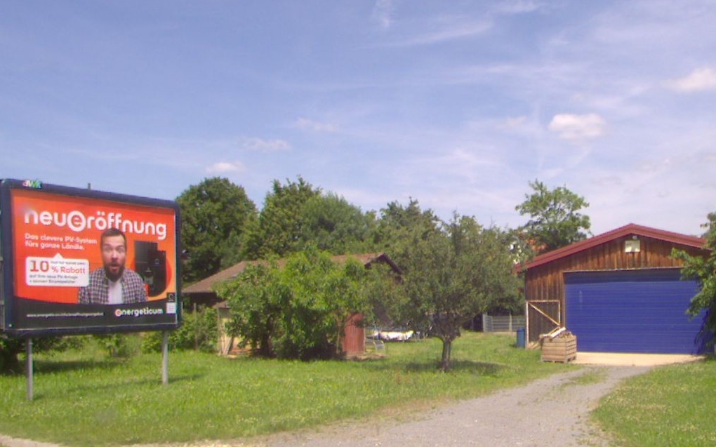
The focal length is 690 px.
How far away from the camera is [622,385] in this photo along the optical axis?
1648cm

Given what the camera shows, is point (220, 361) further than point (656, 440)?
Yes

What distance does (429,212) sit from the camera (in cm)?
6603

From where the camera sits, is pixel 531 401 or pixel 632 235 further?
pixel 632 235

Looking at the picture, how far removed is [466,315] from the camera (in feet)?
60.5

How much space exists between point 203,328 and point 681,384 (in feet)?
56.8

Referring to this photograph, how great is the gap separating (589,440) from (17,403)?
10439 millimetres

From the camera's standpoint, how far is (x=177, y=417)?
11533mm

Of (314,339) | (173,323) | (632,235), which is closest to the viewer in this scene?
(173,323)

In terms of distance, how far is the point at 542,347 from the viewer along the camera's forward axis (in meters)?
24.6

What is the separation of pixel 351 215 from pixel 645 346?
3115 centimetres

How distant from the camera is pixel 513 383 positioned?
17.4 m

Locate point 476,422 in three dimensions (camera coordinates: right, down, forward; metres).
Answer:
(2.05, 3.29, 11.51)

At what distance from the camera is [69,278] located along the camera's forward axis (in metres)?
14.6

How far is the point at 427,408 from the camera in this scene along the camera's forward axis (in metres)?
13.3

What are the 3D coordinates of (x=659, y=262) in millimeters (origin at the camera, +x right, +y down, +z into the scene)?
(11680, 1360, 25542)

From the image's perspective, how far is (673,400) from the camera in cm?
1220

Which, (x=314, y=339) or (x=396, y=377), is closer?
(x=396, y=377)

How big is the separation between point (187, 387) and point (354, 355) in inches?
405

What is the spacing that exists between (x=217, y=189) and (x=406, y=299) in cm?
4851

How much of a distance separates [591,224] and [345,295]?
4224 centimetres

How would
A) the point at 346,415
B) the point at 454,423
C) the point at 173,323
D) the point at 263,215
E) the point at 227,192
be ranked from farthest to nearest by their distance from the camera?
the point at 227,192 → the point at 263,215 → the point at 173,323 → the point at 346,415 → the point at 454,423

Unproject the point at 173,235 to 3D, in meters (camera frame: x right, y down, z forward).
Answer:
(-4.15, 0.31, 16.55)
